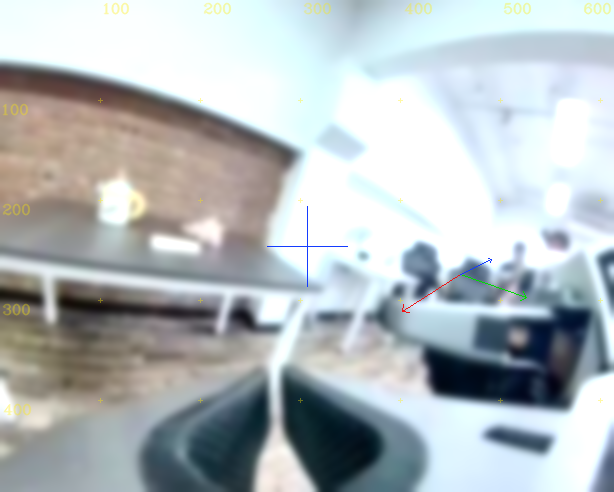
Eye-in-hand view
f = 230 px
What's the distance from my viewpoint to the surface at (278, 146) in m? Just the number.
1.558
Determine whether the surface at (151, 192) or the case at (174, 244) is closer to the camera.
case at (174, 244)
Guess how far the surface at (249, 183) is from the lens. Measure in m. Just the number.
1.519
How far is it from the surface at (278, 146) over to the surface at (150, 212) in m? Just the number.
0.966
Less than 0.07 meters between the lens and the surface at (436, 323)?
no
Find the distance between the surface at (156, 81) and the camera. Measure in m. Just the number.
0.902
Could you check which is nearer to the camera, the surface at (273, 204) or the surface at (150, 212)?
surface at (150, 212)
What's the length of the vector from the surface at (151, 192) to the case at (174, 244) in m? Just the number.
0.767
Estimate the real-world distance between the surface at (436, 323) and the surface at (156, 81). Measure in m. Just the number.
1.466
